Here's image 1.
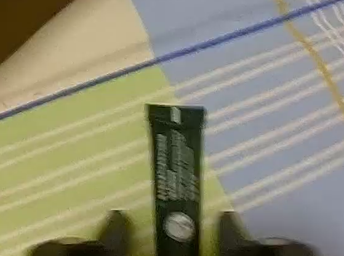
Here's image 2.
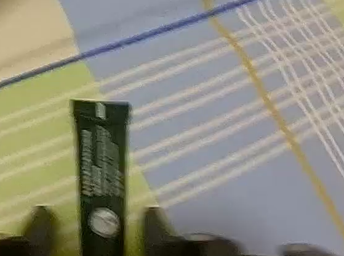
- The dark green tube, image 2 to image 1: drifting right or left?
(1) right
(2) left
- 1
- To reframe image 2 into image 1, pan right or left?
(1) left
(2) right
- 1
